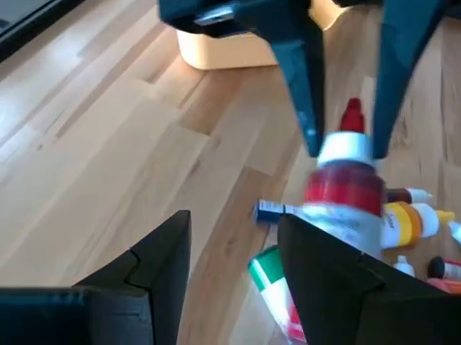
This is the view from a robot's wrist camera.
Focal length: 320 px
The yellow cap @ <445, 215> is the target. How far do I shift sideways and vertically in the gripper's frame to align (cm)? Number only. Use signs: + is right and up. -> [+19.4, -7.1]
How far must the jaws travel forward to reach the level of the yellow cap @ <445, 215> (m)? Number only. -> 0.147
